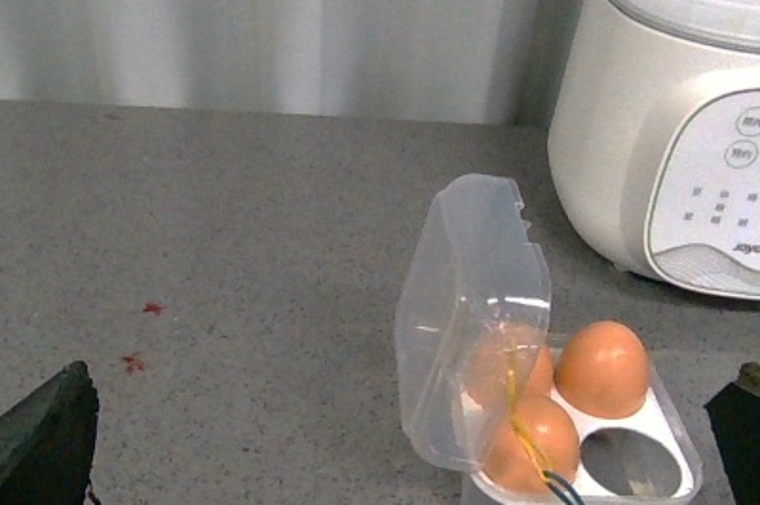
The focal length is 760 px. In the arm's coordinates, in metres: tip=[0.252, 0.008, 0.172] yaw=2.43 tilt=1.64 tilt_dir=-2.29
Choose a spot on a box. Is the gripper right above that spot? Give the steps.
Box: pixel (624, 483)
Where the gripper would land: below the image
Gap right in the image ≈ 0.110 m
Gap up in the image ≈ 0.142 m
Image right, in the arm's axes = (cos(yaw), sin(yaw)) = (cos(2.43), sin(2.43)) = (-0.757, 0.653)
Image up, in the arm's axes = (-sin(yaw), cos(yaw)) = (-0.653, -0.757)
Move = gap right × image right + gap up × image up = 0.110 × (-0.757, 0.653) + 0.142 × (-0.653, -0.757) = (-0.176, -0.036) m
New position = tip + move = (0.252, 0.008) + (-0.176, -0.036) = (0.076, -0.028) m
Length of the move = √((-0.176)² + (-0.036)²) = 0.180 m
Lined up (within 0.02 m)? 0.180 ≥ 0.02, so no
